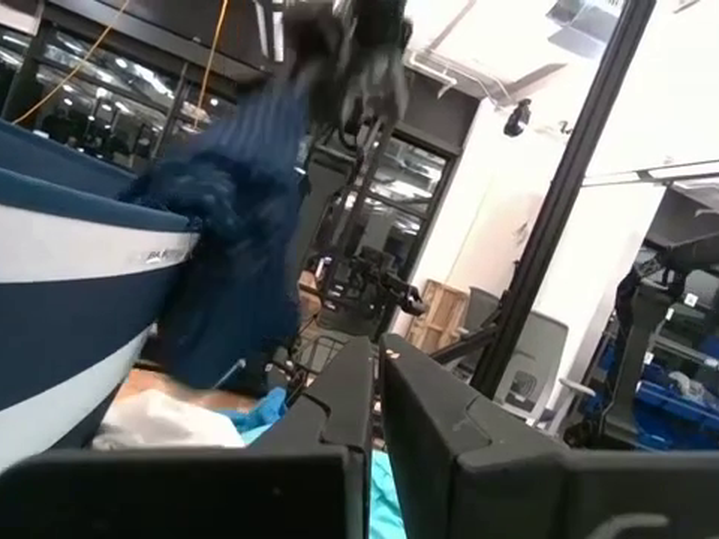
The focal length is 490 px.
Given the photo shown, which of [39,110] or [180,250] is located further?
[39,110]

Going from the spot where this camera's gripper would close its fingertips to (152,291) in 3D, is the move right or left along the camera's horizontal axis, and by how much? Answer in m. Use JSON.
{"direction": "left", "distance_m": 0.136}

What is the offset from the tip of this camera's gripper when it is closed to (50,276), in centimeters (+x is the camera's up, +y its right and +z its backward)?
(1.8, -12.2, -6.7)

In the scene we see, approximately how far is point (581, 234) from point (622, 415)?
12.956 ft

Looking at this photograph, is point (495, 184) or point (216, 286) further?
point (495, 184)

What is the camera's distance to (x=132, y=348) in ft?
1.110

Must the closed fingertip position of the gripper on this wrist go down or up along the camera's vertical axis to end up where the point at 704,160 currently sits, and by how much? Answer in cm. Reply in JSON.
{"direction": "up", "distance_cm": 79.2}

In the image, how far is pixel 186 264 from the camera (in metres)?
0.341

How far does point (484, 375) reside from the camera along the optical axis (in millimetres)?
797

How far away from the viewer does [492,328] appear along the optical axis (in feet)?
2.645

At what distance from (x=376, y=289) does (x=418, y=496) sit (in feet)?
7.742

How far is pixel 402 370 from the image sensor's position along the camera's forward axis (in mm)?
85

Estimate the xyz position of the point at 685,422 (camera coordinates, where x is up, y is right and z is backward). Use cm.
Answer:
(-154.4, 326.7, -497.1)

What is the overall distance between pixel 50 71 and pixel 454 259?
451.0 centimetres

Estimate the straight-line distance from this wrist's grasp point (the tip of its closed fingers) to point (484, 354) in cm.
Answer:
73.5

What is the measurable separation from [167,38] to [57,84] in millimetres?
1182

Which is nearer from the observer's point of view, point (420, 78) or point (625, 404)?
point (625, 404)

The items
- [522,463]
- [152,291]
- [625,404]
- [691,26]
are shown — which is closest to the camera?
[522,463]

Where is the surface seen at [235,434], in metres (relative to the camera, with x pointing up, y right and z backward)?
(-0.162, -0.121, -0.466)

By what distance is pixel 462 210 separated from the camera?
5.144m

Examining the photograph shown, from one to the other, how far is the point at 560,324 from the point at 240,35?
405.4 cm

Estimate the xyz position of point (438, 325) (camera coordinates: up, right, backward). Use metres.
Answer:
(-0.570, 0.789, -4.957)

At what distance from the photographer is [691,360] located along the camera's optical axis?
5.230 m

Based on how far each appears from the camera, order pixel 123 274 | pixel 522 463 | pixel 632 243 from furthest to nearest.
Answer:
pixel 632 243 → pixel 123 274 → pixel 522 463

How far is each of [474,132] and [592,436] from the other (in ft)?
15.608

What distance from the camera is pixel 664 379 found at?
521.0cm

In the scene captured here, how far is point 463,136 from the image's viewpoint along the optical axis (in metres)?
5.211
